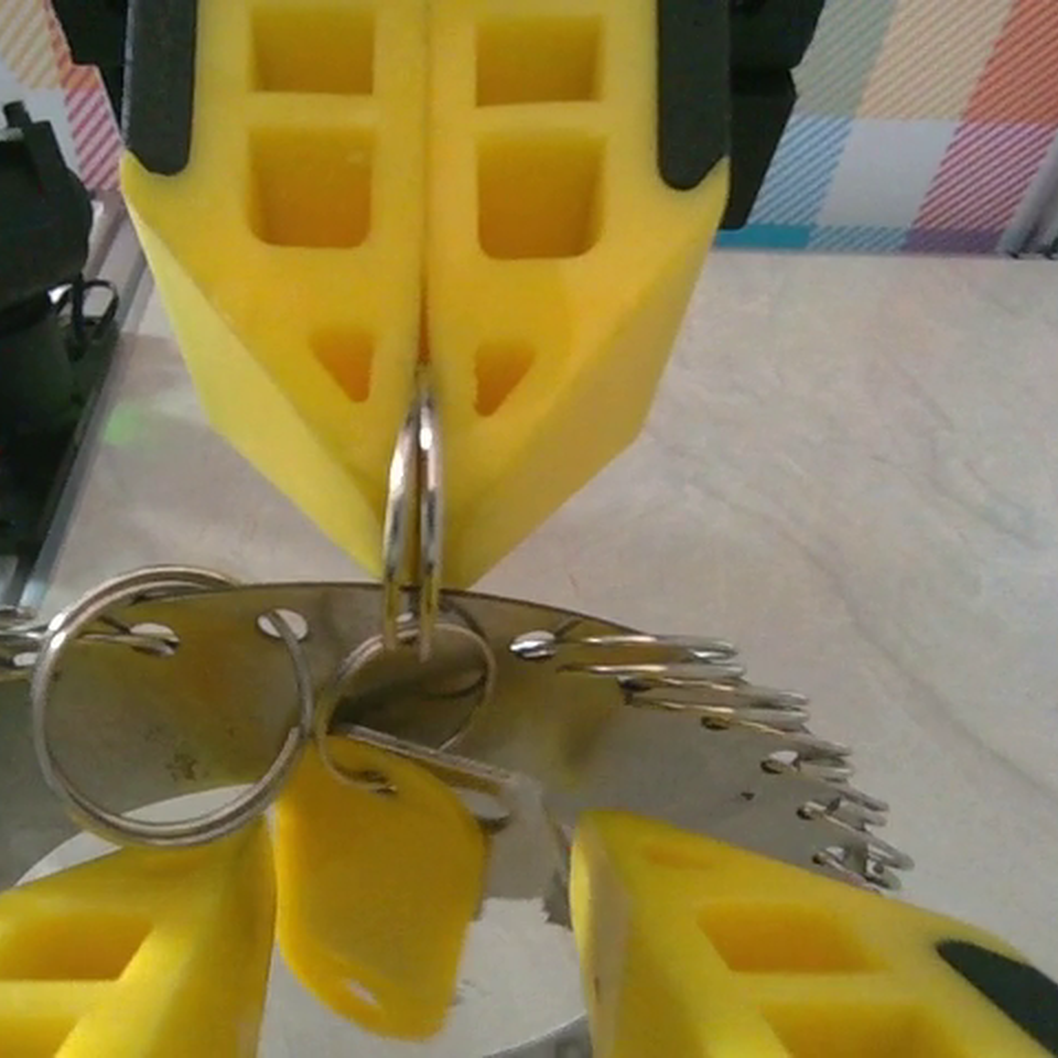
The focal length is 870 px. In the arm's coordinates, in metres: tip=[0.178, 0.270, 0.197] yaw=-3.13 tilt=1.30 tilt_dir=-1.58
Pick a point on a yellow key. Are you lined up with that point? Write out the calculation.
Yellow key: at (380, 869)
Spot straight below the gripper: (424, 858)
Offset right in the picture ≈ -0.005 m
Offset up in the picture ≈ -0.001 m
Picture right, in the arm's axes = (cos(yaw), sin(yaw)) = (cos(-3.13), sin(-3.13)) = (-1.000, -0.012)
Picture up, in the arm's axes = (-sin(yaw), cos(yaw)) = (0.012, -1.000)
Move = offset right × picture right + offset up × picture up = -0.005 × (-1.000, -0.012) + (-0.001) × (0.012, -1.000) = (0.005, 0.001) m
Target = tip + move = (0.178, 0.270) + (0.005, 0.001) = (0.183, 0.271) m
Distance to move = √(0.005² + 0.001²) = 0.005 m
Lined up (within 0.02 m)? 0.005 < 0.02, so yes
